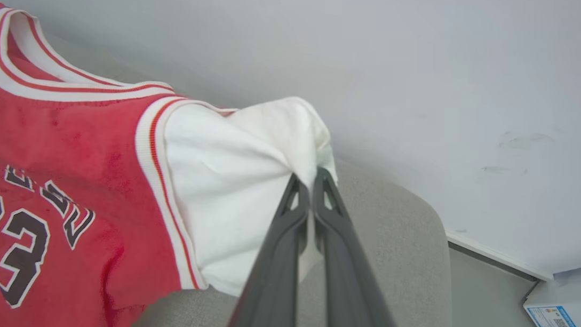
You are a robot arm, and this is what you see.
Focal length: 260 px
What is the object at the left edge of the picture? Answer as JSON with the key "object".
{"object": "red and white sports jersey"}
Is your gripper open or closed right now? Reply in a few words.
Closed, or nearly so
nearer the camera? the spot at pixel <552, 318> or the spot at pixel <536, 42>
The spot at pixel <536, 42>
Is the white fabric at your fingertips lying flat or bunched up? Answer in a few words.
Bunched up
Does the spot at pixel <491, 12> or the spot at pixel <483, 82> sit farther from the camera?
The spot at pixel <483, 82>
